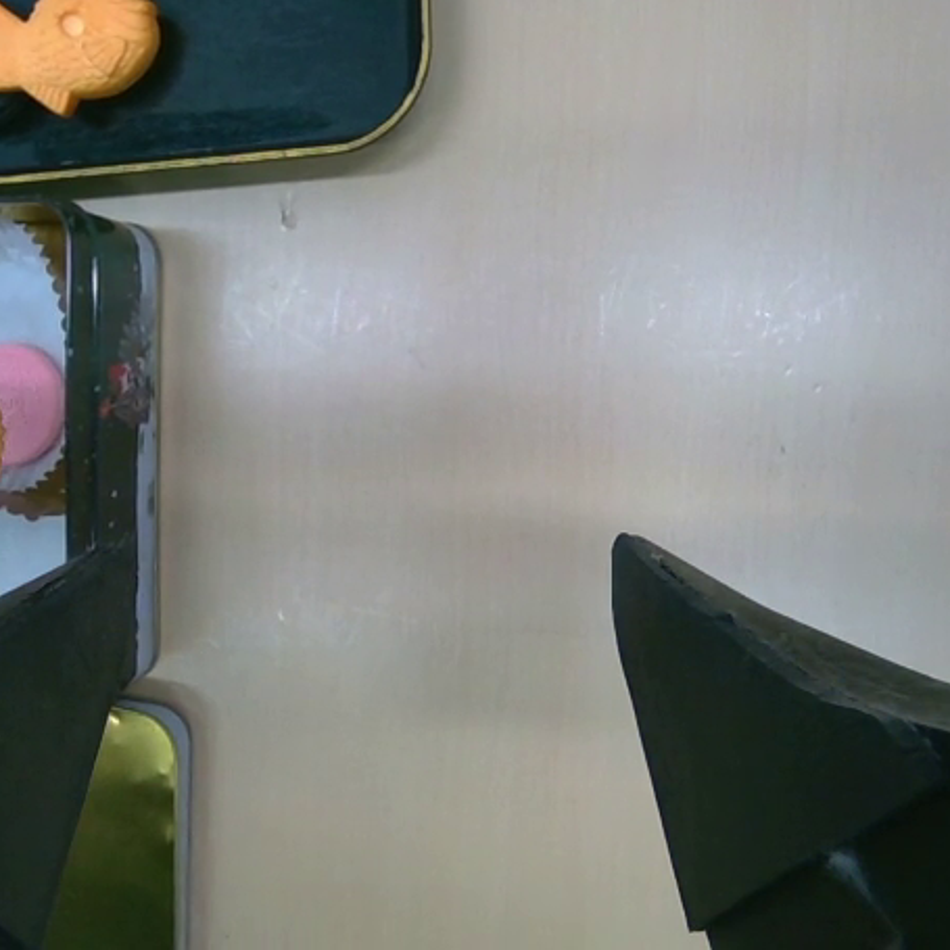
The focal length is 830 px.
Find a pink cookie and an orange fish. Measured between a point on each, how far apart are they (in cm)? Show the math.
Pink cookie: pixel (21, 374), depth ≈ 29.2 cm
Orange fish: pixel (90, 40), depth ≈ 26.7 cm
Difference in the image plane ≈ 11.2 cm
Depth difference = 29.2 − 26.7 = 2.5 cm
Total distance = √(difference in the image plane² + depth difference²) = √(11.2² + 2.5²) = 11.5 cm
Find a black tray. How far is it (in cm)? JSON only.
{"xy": [295, 46], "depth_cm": 27.7}
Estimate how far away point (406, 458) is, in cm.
28.5
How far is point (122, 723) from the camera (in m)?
0.308
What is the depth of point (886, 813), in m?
0.065
